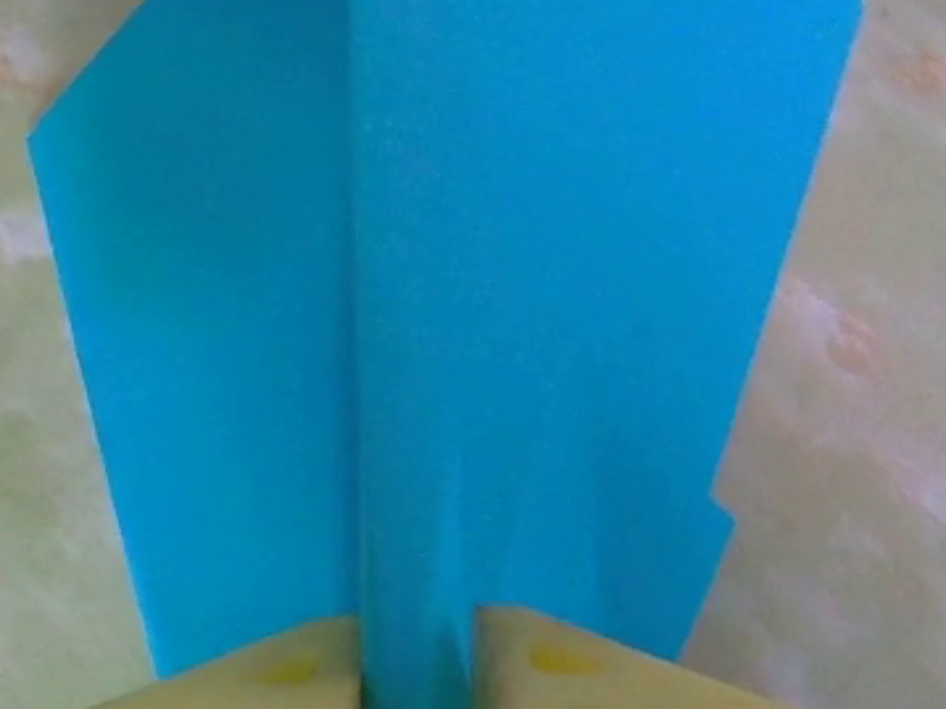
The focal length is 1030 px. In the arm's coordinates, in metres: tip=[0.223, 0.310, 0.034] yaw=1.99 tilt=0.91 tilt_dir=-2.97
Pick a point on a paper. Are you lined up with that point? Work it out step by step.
Paper: pixel (583, 154)
Going straight down, the gripper lands at: (359, 677)
Offset right in the image ≈ 0.031 m
Offset up in the image ≈ 0.069 m
Image right, in the arm's axes = (cos(yaw), sin(yaw)) = (cos(1.99), sin(1.99)) = (-0.407, 0.913)
Image up, in the arm's axes = (-sin(yaw), cos(yaw)) = (-0.913, -0.407)
Move = offset right × image right + offset up × image up = 0.031 × (-0.407, 0.913) + 0.069 × (-0.913, -0.407) = (-0.076, 0.000) m
Goal = tip + move = (0.223, 0.310) + (-0.076, 0.000) = (0.147, 0.310) m
Length of the move = √((-0.076)² + 0.000²) = 0.076 m
Lined up (within 0.02 m)? 0.076 ≥ 0.02, so no
